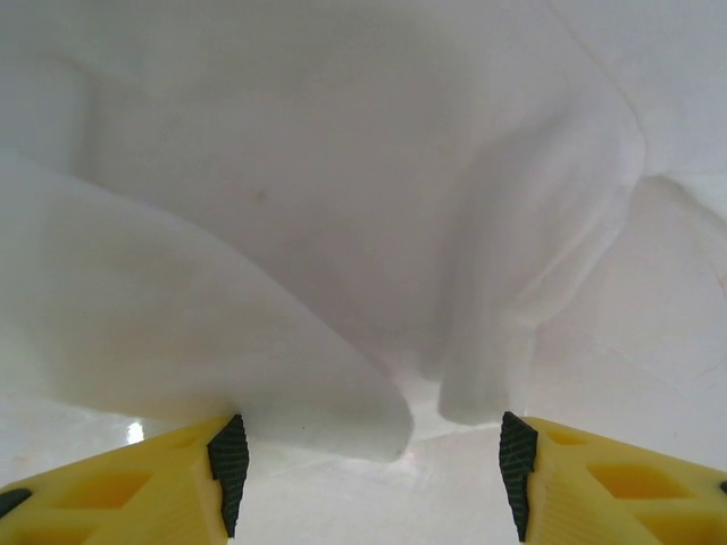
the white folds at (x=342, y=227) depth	4 in
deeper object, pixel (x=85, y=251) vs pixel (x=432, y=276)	pixel (x=432, y=276)
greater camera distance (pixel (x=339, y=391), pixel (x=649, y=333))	pixel (x=649, y=333)
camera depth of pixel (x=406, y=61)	4 in
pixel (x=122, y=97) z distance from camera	4 in
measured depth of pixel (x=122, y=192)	4 in
